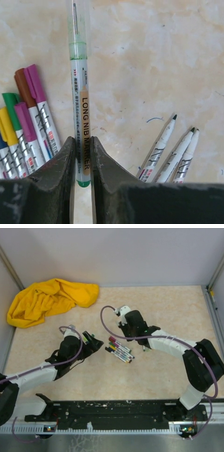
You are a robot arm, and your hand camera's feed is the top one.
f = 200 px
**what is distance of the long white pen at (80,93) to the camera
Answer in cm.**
Approx. 13.2 centimeters.

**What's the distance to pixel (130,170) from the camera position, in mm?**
Approx. 236 millimeters.

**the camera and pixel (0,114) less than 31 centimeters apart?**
Yes.

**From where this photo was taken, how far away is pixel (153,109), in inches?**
Approx. 9.4 inches.

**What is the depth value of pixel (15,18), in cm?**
Approx. 20.7 centimeters.

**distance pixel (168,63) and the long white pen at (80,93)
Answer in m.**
Approx. 0.145 meters.

